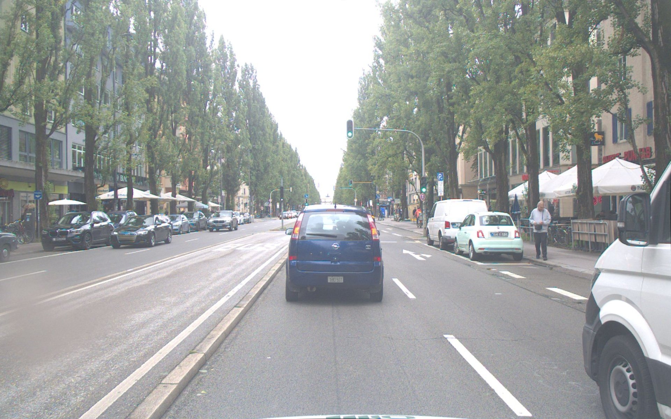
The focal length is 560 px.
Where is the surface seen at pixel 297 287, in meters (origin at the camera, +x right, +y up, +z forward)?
(-0.70, -1.25, 9.06)

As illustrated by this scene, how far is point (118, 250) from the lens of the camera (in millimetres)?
24424

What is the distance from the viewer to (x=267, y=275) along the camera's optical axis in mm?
12422

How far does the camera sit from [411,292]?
1066cm

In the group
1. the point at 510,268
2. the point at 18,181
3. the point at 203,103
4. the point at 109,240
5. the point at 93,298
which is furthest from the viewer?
the point at 203,103

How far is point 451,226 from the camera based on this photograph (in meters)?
22.0

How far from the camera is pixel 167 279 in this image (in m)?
11.5

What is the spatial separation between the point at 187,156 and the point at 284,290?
58.8 m

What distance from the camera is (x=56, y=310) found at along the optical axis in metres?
8.18

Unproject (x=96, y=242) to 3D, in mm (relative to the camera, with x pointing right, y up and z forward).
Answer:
(-11262, -1620, 26056)

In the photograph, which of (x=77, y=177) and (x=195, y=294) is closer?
(x=195, y=294)

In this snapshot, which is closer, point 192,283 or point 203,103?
point 192,283

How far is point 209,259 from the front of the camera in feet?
53.5

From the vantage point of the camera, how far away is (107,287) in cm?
1065

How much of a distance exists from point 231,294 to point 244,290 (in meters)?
0.51

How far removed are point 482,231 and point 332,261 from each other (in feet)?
32.5

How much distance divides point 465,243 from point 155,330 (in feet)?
45.7

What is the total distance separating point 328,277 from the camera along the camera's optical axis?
8928 mm

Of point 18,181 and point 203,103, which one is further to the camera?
point 203,103

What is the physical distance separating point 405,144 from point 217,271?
5006 cm

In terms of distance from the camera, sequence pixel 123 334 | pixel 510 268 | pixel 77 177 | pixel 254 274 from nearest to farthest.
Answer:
pixel 123 334 < pixel 254 274 < pixel 510 268 < pixel 77 177

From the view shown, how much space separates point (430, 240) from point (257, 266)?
42.8ft

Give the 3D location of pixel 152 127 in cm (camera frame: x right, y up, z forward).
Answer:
(-1518, 604, 4538)
